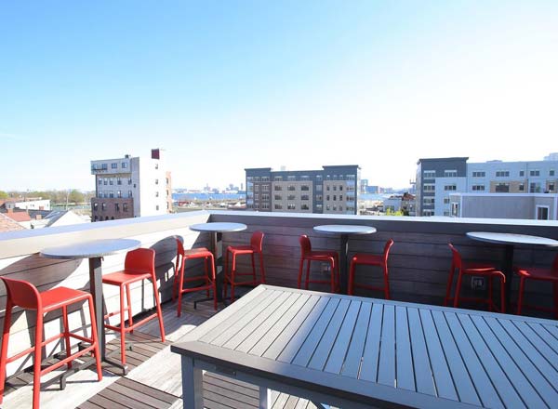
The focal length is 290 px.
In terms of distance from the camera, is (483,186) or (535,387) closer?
(535,387)

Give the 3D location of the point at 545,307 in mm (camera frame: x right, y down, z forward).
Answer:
(2775, 1070, 2996)

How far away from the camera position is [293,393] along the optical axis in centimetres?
102

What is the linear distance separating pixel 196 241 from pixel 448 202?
130ft

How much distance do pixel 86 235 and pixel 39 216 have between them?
37.1 meters

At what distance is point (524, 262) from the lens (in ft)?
10.1

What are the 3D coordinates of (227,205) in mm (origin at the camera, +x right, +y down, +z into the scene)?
(-8595, 232, 47906)

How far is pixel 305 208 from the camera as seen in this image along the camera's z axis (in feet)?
176

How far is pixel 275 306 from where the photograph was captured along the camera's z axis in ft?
5.49

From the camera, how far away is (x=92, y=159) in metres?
45.7

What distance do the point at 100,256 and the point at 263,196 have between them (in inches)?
2148

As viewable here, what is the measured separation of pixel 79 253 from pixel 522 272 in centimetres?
375

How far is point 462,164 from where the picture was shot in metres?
41.7

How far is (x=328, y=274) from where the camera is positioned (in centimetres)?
380

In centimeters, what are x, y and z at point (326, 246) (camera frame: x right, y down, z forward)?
(64, 56, 381)

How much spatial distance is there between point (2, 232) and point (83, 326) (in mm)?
1070

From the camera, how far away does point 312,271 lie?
3.90 metres

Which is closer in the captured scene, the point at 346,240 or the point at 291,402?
the point at 291,402

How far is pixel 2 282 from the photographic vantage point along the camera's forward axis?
2.17 m

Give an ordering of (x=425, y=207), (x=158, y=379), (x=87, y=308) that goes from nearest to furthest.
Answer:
(x=158, y=379) < (x=87, y=308) < (x=425, y=207)

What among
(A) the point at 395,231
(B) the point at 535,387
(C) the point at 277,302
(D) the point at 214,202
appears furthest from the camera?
(D) the point at 214,202

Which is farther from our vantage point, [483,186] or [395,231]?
[483,186]

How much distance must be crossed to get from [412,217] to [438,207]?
3948 centimetres
